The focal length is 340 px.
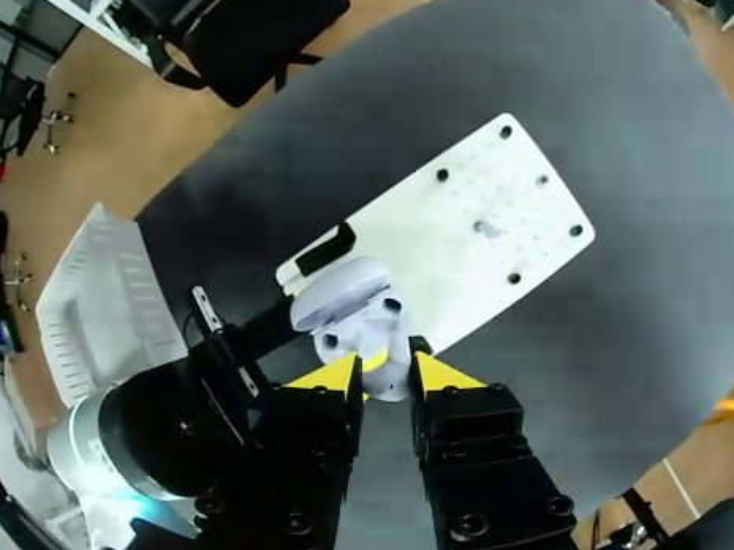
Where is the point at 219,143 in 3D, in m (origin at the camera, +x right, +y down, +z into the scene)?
(-0.192, -0.161, 0.373)

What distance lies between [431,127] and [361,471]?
0.39 meters

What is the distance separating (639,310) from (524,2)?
401 millimetres

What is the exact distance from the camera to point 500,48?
294 millimetres

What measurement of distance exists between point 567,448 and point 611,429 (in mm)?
58

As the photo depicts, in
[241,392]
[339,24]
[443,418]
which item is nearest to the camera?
[443,418]

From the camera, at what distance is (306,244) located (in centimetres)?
34.8

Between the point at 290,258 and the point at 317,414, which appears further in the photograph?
the point at 290,258

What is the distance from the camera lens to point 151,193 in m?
1.33

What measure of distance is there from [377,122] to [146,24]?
1024 millimetres

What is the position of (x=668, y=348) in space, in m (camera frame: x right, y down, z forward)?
(0.340, 0.099, 0.263)

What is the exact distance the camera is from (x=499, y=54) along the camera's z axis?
295 millimetres

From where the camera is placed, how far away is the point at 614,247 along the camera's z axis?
0.28m

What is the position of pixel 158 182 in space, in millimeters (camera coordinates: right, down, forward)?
(-991, -400, 1316)

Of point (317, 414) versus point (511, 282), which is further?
point (511, 282)

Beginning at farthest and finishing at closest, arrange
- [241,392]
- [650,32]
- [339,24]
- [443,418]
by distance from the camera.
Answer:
[339,24], [650,32], [241,392], [443,418]

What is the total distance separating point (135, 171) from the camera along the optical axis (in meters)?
1.36

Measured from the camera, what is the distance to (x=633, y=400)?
0.27 metres

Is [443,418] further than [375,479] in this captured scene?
No

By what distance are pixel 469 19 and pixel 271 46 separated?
0.66 meters

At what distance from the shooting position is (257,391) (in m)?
0.18

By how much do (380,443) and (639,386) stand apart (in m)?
0.30

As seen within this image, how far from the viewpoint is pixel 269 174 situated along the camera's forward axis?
357mm
